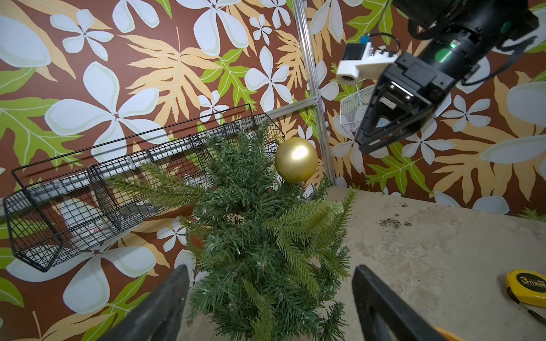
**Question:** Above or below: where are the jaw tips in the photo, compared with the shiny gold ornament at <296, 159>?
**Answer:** In the photo, the jaw tips are below the shiny gold ornament at <296, 159>.

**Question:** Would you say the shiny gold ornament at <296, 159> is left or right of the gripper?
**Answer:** Easy: right.

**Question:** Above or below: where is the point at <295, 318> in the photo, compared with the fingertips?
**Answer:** In the photo, the point at <295, 318> is below the fingertips.

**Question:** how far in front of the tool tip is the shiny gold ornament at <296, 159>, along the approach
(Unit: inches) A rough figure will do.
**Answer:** 6 inches more.

